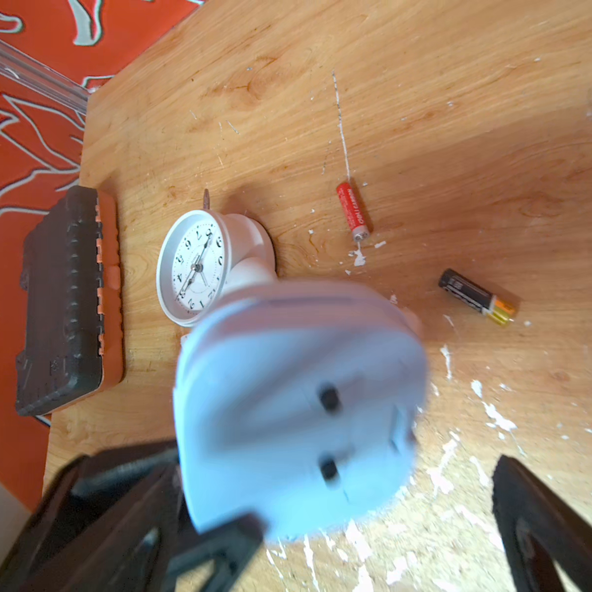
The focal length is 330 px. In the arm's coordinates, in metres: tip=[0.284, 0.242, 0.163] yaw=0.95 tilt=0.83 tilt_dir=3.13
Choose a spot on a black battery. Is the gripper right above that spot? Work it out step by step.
Black battery: at (477, 305)
Going straight down, the gripper lands at: (460, 409)
Gap right in the picture ≈ 0.016 m
Gap up in the picture ≈ 0.062 m
Picture right, in the arm's axes = (cos(yaw), sin(yaw)) = (cos(0.95), sin(0.95)) = (0.582, 0.813)
Picture up, in the arm's axes = (-sin(yaw), cos(yaw)) = (-0.813, 0.582)
Move = gap right · picture right + gap up · picture up = 0.016 · (0.582, 0.813) + 0.062 · (-0.813, 0.582) = (-0.041, 0.049) m
Target = tip + move = (0.284, 0.242) + (-0.041, 0.049) = (0.243, 0.291) m
Length of the move = √((-0.041)² + 0.049²) = 0.064 m
Lined up (within 0.02 m)? 0.064 ≥ 0.02, so no
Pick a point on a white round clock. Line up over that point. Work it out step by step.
White round clock: at (192, 267)
Going straight down, the gripper lands at: (460, 409)
Gap right in the picture ≈ -0.226 m
Gap up in the picture ≈ 0.106 m
Picture right, in the arm's axes = (cos(yaw), sin(yaw)) = (cos(0.95), sin(0.95)) = (0.582, 0.813)
Picture up, in the arm's axes = (-sin(yaw), cos(yaw)) = (-0.813, 0.582)
Move = gap right · picture right + gap up · picture up = -0.226 · (0.582, 0.813) + 0.106 · (-0.813, 0.582) = (-0.218, -0.122) m
Target = tip + move = (0.284, 0.242) + (-0.218, -0.122) = (0.066, 0.120) m
Length of the move = √((-0.218)² + (-0.122)²) = 0.250 m
Lined up already (within 0.02 m)? 0.250 ≥ 0.02, so no
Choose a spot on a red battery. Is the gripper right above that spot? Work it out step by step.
Red battery: at (353, 210)
Going straight down, the gripper lands at: (460, 409)
Gap right in the picture ≈ -0.072 m
Gap up in the picture ≈ 0.139 m
Picture right, in the arm's axes = (cos(yaw), sin(yaw)) = (cos(0.95), sin(0.95)) = (0.582, 0.813)
Picture up, in the arm's axes = (-sin(yaw), cos(yaw)) = (-0.813, 0.582)
Move = gap right · picture right + gap up · picture up = -0.072 · (0.582, 0.813) + 0.139 · (-0.813, 0.582) = (-0.155, 0.022) m
Target = tip + move = (0.284, 0.242) + (-0.155, 0.022) = (0.129, 0.264) m
Length of the move = √((-0.155)² + 0.022²) = 0.157 m
Lined up (within 0.02 m)? 0.157 ≥ 0.02, so no
